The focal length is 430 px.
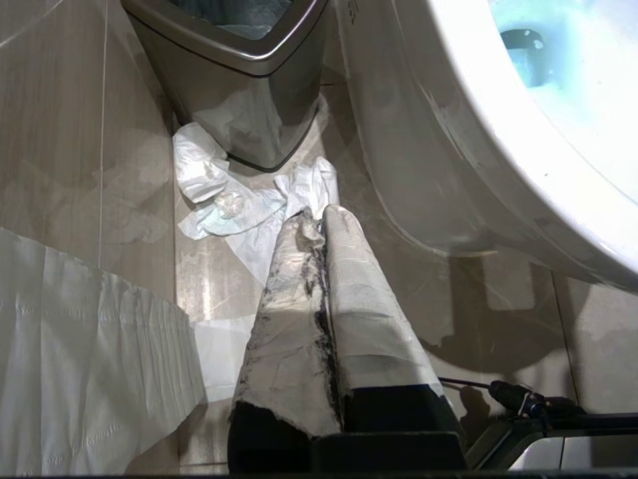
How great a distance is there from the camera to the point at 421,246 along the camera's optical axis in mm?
714

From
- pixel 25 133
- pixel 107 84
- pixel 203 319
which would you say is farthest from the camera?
pixel 203 319

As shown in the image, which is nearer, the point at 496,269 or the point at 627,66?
the point at 627,66

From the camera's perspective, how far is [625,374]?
69.2 cm

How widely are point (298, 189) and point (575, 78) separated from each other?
15.41 inches

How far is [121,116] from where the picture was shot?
1.620 feet

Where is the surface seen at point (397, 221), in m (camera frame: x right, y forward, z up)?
(0.124, 0.710, 0.029)

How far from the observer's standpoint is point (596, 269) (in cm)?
31.4

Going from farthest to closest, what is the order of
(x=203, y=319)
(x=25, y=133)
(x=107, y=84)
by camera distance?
(x=203, y=319)
(x=107, y=84)
(x=25, y=133)

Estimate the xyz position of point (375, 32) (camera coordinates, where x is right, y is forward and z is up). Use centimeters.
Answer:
(7.0, 55.5, 26.0)

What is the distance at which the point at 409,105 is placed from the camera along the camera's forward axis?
501mm

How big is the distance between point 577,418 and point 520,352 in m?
0.256

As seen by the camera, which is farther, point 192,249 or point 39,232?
point 192,249

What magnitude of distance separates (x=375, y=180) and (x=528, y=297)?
0.996 ft

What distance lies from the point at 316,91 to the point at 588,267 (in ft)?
1.590

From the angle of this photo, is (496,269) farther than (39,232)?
Yes

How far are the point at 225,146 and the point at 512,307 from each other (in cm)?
52.7

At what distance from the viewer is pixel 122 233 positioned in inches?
18.35

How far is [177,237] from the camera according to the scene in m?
0.692

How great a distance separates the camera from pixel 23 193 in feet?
0.930

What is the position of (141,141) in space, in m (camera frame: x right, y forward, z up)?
(-0.239, 0.561, 0.132)

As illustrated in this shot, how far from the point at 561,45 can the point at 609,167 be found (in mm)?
173

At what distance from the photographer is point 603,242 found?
0.969 feet
